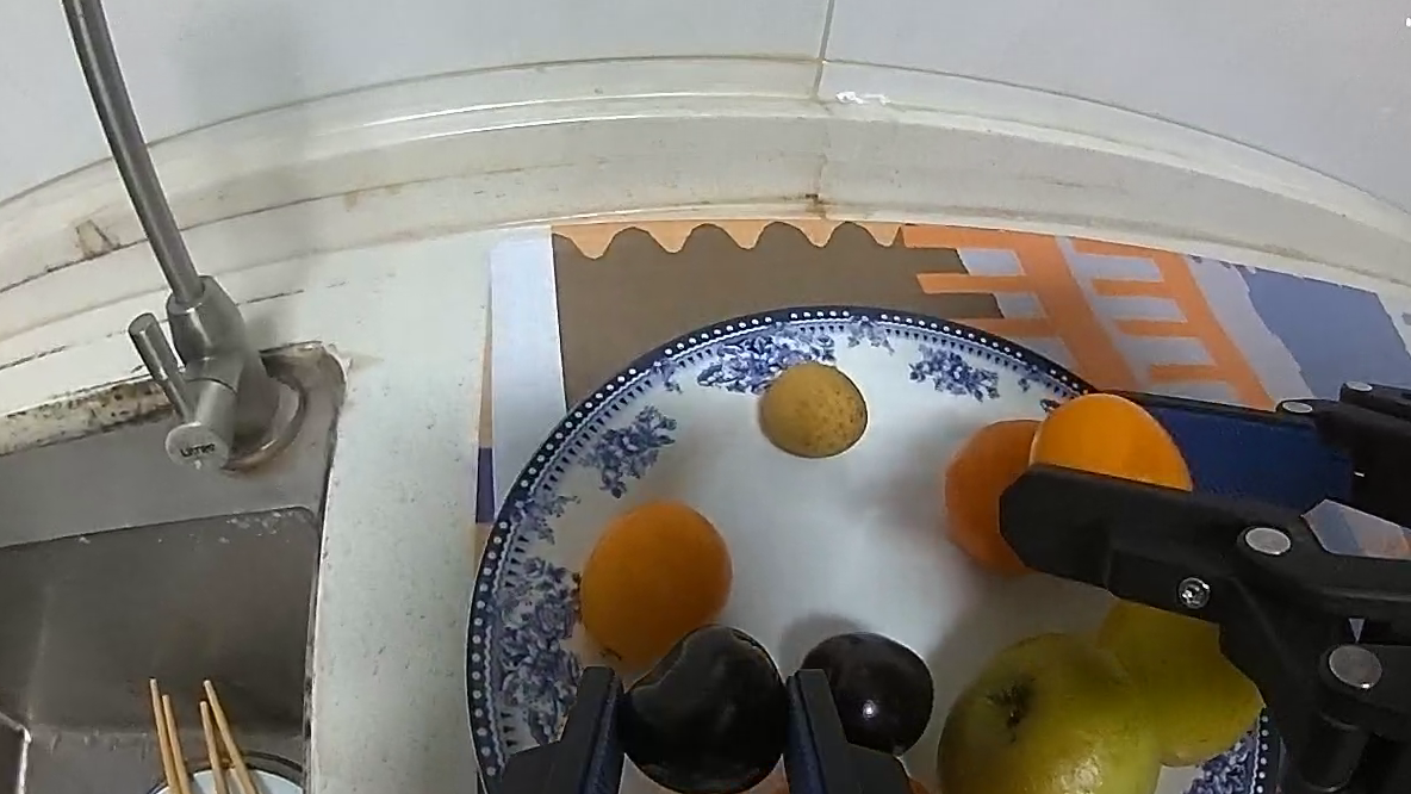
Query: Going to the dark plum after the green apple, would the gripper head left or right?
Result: left
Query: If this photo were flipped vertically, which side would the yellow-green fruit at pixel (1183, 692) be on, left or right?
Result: right
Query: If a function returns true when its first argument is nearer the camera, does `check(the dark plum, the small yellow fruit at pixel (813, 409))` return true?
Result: yes
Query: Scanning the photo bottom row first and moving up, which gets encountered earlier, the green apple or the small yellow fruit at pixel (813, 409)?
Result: the green apple
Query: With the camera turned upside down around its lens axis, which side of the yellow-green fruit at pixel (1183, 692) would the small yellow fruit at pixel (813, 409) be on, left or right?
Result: right
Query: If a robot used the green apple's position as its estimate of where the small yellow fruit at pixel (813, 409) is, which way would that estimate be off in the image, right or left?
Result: right
